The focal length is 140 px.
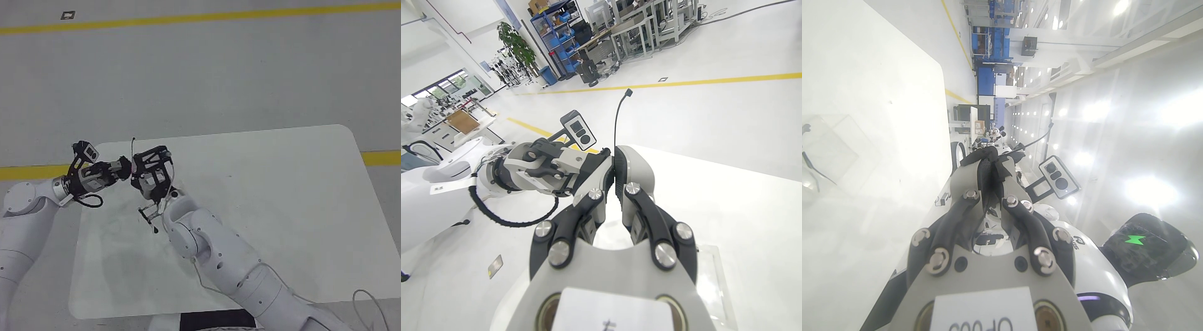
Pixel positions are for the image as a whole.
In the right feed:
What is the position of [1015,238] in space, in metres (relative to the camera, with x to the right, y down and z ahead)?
(0.012, 0.045, 0.084)

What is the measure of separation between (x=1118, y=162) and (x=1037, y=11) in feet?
17.422

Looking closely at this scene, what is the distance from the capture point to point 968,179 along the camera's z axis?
0.109 metres

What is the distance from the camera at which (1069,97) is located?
546.3 centimetres

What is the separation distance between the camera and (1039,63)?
484.8 cm

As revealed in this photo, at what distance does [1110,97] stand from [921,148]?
18.035 feet

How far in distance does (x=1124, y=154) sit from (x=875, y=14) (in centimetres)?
510.6

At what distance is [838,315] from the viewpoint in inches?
9.29

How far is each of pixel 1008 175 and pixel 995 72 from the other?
6.615 metres

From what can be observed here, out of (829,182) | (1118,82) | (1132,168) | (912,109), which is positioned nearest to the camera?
(829,182)

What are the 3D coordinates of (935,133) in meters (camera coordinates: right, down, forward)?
(-0.273, -0.142, 0.640)

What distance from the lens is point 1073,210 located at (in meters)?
5.106

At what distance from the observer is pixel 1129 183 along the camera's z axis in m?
3.638

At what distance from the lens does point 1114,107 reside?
4.033 metres

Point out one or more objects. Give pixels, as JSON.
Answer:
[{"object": "clear plastic tray", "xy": [839, 137]}, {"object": "zip tie", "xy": [1036, 139]}]

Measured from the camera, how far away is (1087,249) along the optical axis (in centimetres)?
44.7

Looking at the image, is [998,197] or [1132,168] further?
[1132,168]

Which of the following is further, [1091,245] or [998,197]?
[1091,245]
